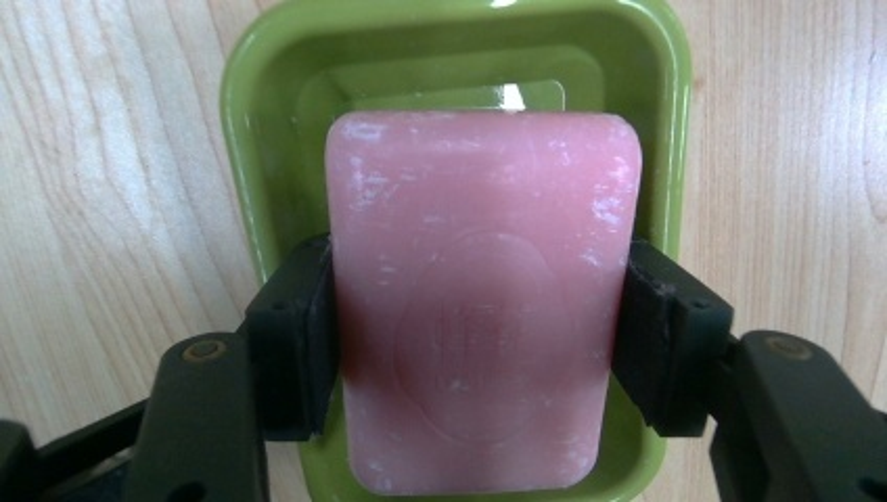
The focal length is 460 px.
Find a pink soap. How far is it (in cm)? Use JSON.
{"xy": [482, 197], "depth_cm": 7.2}
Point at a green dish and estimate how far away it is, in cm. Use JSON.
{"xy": [333, 57], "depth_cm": 9.5}
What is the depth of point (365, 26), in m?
0.082
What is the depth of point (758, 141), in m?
0.131
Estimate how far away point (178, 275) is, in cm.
13.1
